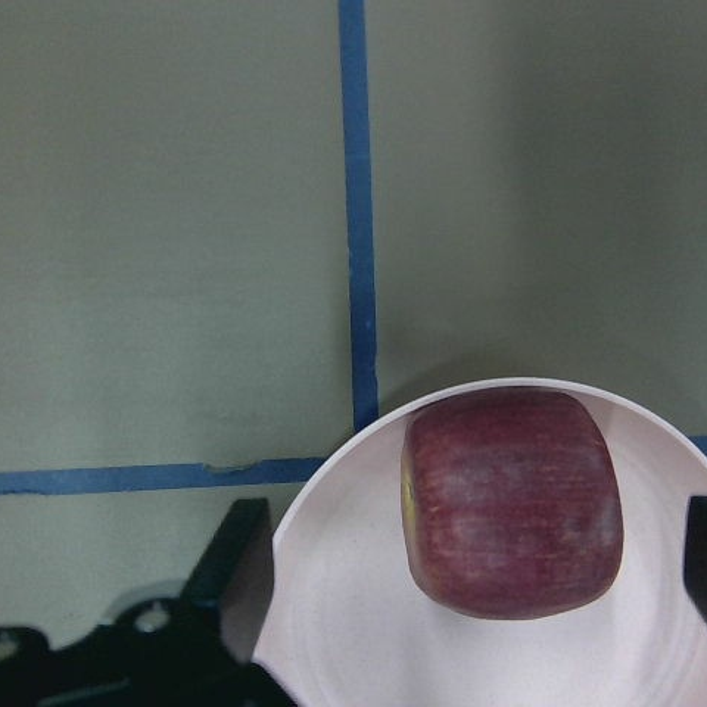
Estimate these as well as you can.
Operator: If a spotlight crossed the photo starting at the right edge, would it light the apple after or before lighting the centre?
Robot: Before
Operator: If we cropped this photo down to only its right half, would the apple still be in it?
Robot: Yes
